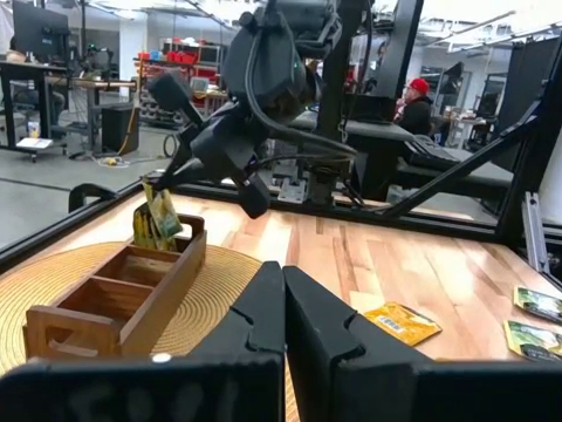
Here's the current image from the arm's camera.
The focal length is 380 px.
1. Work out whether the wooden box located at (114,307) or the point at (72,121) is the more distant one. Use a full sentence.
Depth comparison of the wooden box located at (114,307) and the point at (72,121): the farther is the point at (72,121).
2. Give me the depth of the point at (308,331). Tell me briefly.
The depth at the point at (308,331) is 0.07 m.
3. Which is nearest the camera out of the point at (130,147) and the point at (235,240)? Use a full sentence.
Measured from the camera, the closer of the point at (130,147) and the point at (235,240) is the point at (235,240).
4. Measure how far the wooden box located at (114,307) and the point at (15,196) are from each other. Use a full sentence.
The 3D distance between the wooden box located at (114,307) and the point at (15,196) comes to 2.82 m.
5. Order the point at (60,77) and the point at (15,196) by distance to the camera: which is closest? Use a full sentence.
Of the point at (60,77) and the point at (15,196), the one in front from the camera's view is the point at (15,196).
